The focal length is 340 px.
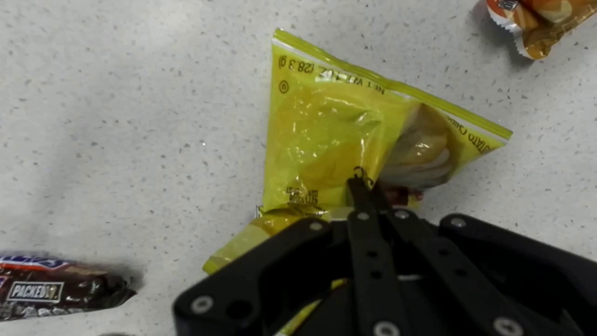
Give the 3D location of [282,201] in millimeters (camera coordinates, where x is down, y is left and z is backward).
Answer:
(17, 9, -169)

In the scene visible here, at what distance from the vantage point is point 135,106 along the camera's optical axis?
187 mm

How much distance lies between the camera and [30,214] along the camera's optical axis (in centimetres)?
20.8

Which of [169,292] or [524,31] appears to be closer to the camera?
[524,31]

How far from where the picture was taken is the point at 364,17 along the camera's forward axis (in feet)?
0.58

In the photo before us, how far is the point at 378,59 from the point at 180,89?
10.8 centimetres

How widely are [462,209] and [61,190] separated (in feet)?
0.81

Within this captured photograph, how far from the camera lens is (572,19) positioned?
164 mm

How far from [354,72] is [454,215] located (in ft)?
0.26

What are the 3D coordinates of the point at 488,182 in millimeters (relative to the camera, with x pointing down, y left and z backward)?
(9, -119, -217)

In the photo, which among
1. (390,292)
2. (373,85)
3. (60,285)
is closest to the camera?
(390,292)

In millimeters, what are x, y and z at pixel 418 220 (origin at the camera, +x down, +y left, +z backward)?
(19, -43, -125)

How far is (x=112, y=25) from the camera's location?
0.560 ft

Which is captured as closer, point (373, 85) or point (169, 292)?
point (373, 85)

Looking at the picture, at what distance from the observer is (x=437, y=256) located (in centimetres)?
9.6

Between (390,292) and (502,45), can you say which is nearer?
(390,292)

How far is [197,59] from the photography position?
17.9 cm

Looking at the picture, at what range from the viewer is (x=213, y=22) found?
173 mm

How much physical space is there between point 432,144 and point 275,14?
0.330 ft

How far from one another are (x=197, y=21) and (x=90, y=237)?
149mm

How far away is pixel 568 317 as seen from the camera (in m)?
0.09

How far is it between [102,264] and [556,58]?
0.30 meters

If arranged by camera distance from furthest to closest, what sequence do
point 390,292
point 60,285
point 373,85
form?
point 60,285 > point 373,85 > point 390,292
